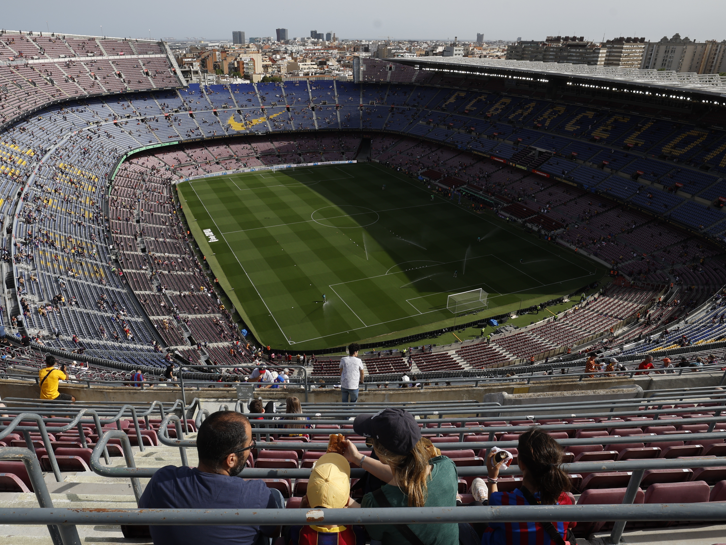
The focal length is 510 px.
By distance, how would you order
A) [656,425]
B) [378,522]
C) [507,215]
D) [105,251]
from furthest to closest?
[507,215], [105,251], [656,425], [378,522]

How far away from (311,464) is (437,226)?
4074cm

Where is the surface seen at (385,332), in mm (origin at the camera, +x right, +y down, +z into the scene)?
(1296, 3708, 31693)

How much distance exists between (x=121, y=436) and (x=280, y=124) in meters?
67.7

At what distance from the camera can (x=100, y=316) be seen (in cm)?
2836

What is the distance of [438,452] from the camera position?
13.1 feet

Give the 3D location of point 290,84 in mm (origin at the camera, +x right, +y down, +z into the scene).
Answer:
(-11290, -28566, 77135)

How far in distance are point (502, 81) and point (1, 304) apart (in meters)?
60.7

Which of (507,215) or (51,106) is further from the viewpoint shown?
(51,106)

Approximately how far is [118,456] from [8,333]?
17.5 m

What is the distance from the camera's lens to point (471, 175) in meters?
54.7

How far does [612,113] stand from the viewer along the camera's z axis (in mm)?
52983

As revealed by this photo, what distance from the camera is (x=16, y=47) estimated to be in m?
60.8

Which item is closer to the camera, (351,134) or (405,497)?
(405,497)

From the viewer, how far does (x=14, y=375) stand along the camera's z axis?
15.4m

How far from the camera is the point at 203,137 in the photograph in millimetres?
64324

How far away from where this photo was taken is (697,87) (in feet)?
135

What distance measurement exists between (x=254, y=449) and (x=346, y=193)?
1917 inches

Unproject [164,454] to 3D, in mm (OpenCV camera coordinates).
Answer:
(-3540, 3214, 8830)

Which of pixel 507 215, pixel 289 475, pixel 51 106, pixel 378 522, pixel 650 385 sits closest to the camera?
pixel 378 522

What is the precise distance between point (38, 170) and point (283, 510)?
49.9 m

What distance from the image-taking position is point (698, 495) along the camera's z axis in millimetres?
4766

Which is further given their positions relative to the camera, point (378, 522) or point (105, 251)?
point (105, 251)
